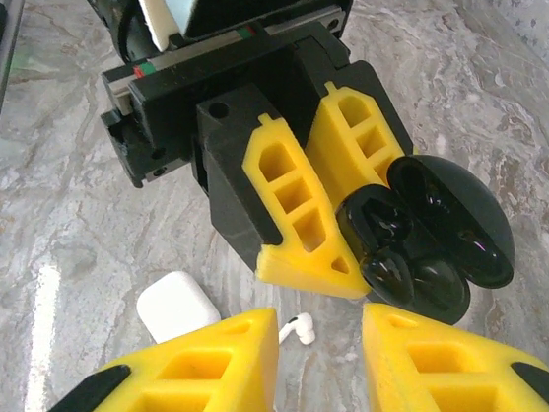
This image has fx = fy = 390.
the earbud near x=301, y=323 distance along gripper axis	5.7 in
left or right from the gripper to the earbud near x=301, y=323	Left
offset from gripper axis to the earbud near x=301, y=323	0.5 in left and 6.1 in down
